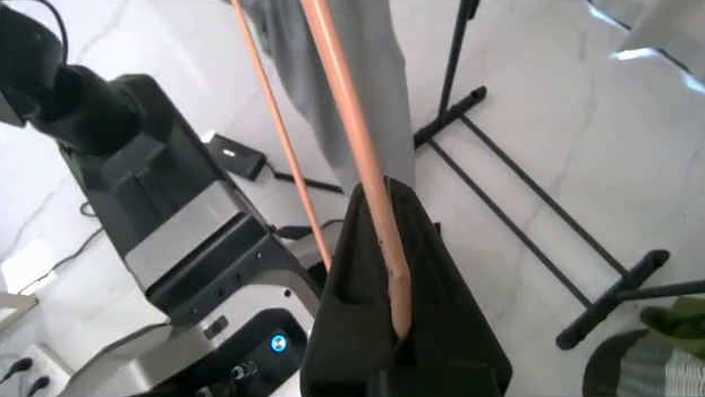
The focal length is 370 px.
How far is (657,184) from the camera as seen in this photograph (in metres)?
1.117

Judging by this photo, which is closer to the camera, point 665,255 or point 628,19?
point 665,255

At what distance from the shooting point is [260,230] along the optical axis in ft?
1.375

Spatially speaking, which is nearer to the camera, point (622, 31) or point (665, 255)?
point (665, 255)

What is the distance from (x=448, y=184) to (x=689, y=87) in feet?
2.830

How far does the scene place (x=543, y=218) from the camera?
3.657ft

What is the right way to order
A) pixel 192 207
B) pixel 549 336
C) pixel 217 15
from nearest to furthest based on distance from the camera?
pixel 192 207 < pixel 549 336 < pixel 217 15

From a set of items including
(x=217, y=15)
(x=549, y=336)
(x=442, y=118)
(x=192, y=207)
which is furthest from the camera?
(x=217, y=15)

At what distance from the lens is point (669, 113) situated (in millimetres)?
1185

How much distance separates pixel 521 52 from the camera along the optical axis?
1.321m

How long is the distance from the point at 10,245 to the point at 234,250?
1315mm

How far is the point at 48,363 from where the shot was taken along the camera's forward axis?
3.482 ft

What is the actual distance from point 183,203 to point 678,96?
1.518 metres

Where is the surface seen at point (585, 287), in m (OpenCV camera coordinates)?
(0.658, 0.252, 1.037)

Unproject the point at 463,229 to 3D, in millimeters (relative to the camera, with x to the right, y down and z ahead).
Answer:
(336, 96, 1126)

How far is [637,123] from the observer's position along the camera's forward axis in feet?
3.894

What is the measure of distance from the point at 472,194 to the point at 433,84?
42.9 centimetres

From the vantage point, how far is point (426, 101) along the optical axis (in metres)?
1.290

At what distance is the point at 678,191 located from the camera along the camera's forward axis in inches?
43.44

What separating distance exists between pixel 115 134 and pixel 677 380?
0.967 m

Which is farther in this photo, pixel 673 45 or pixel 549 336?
pixel 673 45

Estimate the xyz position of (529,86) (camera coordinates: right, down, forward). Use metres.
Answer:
(0.612, -0.385, 1.273)

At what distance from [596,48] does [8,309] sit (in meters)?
2.093
